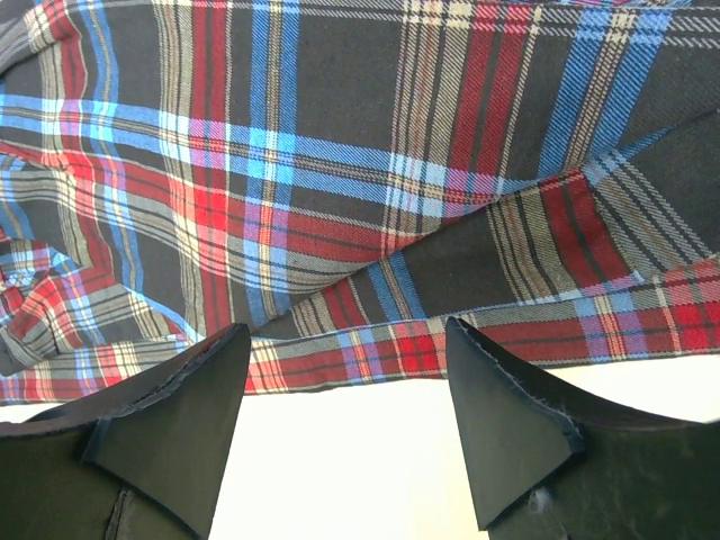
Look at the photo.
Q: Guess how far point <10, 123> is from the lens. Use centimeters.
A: 27.0 centimeters
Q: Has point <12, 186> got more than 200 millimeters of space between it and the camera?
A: Yes
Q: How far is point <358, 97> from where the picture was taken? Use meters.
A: 0.158 meters
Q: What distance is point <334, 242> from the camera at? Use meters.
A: 0.182 meters
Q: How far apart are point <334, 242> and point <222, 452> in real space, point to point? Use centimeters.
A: 9.2 centimeters
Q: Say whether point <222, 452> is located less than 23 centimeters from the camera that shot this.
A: Yes
